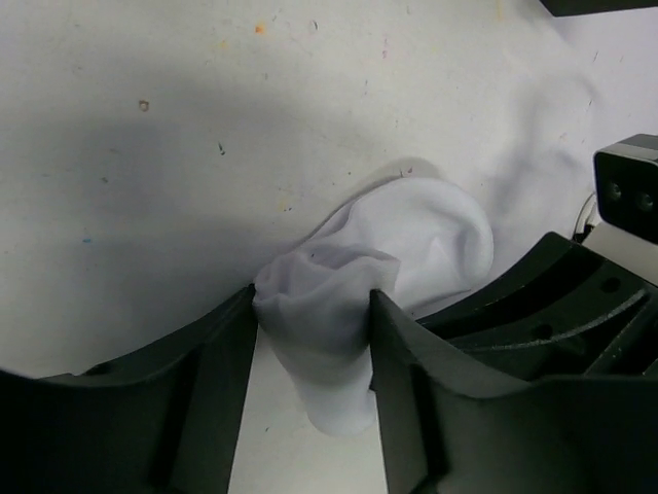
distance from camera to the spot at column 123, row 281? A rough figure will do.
Roughly 12cm.
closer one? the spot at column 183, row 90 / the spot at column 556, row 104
The spot at column 183, row 90.
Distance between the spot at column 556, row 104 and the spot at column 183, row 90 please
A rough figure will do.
Roughly 26cm.
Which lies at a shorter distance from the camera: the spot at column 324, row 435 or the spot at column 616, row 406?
The spot at column 616, row 406.
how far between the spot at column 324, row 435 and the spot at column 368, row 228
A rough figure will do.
Roughly 12cm.
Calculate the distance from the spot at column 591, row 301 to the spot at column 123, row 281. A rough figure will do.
Roughly 18cm.
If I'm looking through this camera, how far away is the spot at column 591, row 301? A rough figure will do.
Roughly 17cm.
